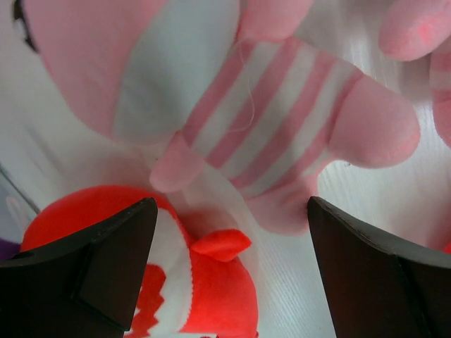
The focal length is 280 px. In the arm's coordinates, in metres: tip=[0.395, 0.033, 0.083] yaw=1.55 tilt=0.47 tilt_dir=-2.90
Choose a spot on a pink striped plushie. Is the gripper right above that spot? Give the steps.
Pink striped plushie: at (251, 101)
Spot straight below the gripper: (233, 195)
Gap right in the picture ≈ 0.010 m
Gap up in the picture ≈ 0.055 m
Picture right, in the arm's axes = (cos(yaw), sin(yaw)) = (cos(1.55), sin(1.55)) = (0.021, 1.000)
Picture up, in the arm's axes = (-sin(yaw), cos(yaw)) = (-1.000, 0.021)
Move = gap right · picture right + gap up · picture up = 0.010 · (0.021, 1.000) + 0.055 · (-1.000, 0.021) = (-0.055, 0.011) m
Goal = tip + move = (0.395, 0.033) + (-0.055, 0.011) = (0.340, 0.044) m
Length of the move = √((-0.055)² + 0.011²) = 0.056 m
Lined up (within 0.02 m)? 0.056 ≥ 0.02, so no
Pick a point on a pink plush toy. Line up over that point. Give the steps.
Pink plush toy: at (416, 29)
Spot straight below the gripper: (233, 195)
Gap right in the picture ≈ 0.073 m
Gap up in the picture ≈ 0.084 m
Picture right, in the arm's axes = (cos(yaw), sin(yaw)) = (cos(1.55), sin(1.55)) = (0.021, 1.000)
Picture up, in the arm's axes = (-sin(yaw), cos(yaw)) = (-1.000, 0.021)
Move = gap right · picture right + gap up · picture up = 0.073 · (0.021, 1.000) + 0.084 · (-1.000, 0.021) = (-0.082, 0.075) m
Goal = tip + move = (0.395, 0.033) + (-0.082, 0.075) = (0.313, 0.108) m
Length of the move = √((-0.082)² + 0.075²) = 0.111 m
Lined up before moving (within 0.02 m)? 0.111 ≥ 0.02, so no
